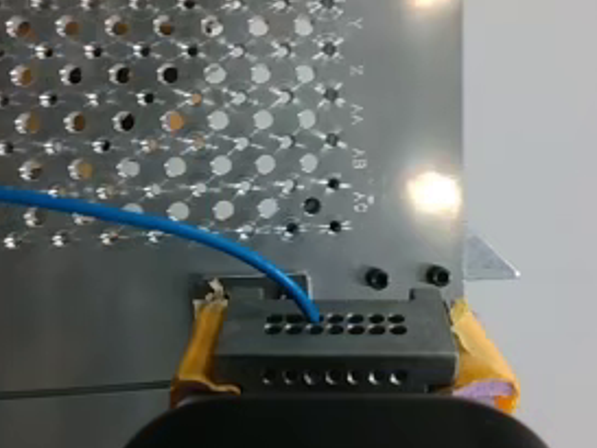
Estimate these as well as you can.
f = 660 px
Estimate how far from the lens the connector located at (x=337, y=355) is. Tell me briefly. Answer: The camera is 10.9 centimeters from the connector located at (x=337, y=355).
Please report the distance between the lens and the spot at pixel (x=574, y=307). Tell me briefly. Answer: 34.6 centimeters, roughly.
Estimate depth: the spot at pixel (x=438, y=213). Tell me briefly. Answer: That's 30.6 centimeters.
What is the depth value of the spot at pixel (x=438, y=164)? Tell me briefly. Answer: Approximately 30.4 centimeters.
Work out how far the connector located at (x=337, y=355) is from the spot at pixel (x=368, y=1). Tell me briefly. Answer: Close to 22.2 centimeters.
